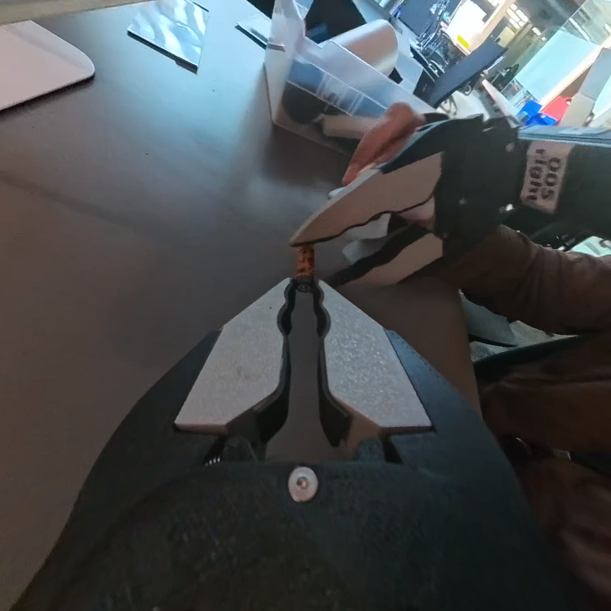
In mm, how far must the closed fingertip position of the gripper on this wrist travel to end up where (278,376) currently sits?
84

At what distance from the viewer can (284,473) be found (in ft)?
0.17

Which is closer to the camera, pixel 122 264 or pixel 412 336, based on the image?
pixel 122 264

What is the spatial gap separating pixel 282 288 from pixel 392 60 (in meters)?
0.48

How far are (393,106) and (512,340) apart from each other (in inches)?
19.71

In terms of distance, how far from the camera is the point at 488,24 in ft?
15.11

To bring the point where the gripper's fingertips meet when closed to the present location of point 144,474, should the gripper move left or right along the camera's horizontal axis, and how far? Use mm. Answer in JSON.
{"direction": "left", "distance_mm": 34}

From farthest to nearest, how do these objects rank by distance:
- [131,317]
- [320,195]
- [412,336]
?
[320,195]
[412,336]
[131,317]

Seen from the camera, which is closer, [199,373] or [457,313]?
[199,373]

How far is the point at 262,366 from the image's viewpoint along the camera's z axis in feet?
0.27

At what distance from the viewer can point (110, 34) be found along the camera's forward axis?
271 mm

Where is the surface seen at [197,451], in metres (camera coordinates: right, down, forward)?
(-0.025, 0.034, 0.059)

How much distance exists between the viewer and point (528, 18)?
4.49m

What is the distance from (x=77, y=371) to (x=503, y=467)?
175mm

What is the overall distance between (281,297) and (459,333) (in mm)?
268

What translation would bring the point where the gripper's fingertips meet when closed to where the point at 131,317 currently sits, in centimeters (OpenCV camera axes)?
(-10.4, 2.2, 0.0)

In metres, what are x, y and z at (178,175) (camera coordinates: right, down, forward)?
(-0.110, -0.112, 0.221)

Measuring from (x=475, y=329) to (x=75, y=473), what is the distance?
0.51m

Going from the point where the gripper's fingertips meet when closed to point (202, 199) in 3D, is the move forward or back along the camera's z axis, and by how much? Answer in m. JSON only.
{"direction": "forward", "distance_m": 0.069}

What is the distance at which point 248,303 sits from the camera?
193 mm

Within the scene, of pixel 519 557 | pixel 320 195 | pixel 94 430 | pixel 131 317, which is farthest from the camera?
pixel 320 195

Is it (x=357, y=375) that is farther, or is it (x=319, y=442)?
(x=319, y=442)

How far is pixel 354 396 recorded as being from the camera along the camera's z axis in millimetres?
72

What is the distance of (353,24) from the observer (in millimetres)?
398

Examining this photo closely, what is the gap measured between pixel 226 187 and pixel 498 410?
1.481 ft

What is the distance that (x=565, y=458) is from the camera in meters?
0.29

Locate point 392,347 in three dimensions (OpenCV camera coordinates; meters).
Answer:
(0.030, 0.014, 0.088)
